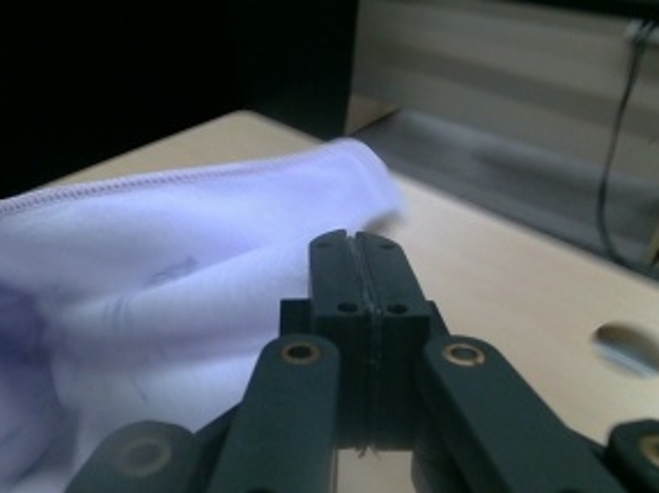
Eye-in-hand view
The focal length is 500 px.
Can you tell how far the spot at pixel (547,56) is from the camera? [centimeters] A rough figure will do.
Estimated at 131cm.
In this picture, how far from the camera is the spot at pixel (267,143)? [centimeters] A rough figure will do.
Maybe 63cm.
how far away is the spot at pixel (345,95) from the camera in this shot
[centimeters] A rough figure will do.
Estimated at 138cm.
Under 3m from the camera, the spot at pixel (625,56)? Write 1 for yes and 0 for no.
1
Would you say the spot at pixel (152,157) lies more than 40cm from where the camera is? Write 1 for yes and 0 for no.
1
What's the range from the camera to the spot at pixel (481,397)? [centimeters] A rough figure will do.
I'd estimate 6cm.
